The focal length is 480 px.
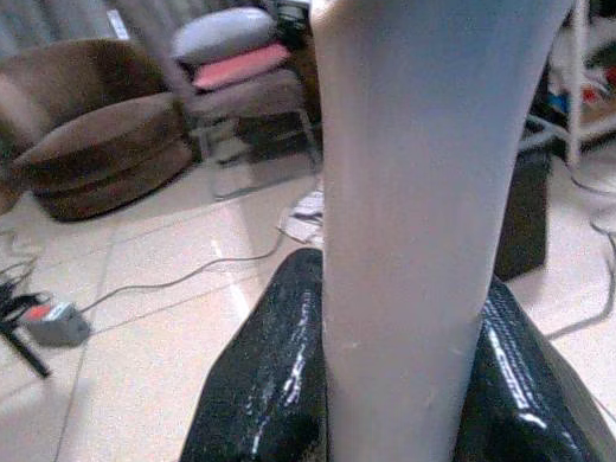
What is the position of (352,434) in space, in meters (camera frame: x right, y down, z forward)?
(0.006, 0.028, 0.067)

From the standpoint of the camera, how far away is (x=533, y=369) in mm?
59

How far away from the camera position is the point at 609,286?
101.3 cm

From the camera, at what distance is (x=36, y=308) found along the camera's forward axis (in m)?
1.330

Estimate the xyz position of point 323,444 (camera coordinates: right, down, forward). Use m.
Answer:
(0.002, 0.028, 0.063)

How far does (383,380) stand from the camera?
61 mm

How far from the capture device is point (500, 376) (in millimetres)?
60

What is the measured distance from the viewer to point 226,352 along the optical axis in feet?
0.221

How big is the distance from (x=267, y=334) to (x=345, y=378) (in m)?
0.012

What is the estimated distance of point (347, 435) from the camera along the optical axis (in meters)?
0.068

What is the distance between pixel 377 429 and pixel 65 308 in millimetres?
1392

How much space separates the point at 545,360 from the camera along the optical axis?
6.1 centimetres

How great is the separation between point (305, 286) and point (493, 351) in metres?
0.027

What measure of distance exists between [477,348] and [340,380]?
1.9cm

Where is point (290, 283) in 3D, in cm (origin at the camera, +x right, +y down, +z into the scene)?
(-0.2, 0.8, 7.2)

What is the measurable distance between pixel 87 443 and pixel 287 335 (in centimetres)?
115.5

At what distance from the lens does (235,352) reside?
2.57 inches
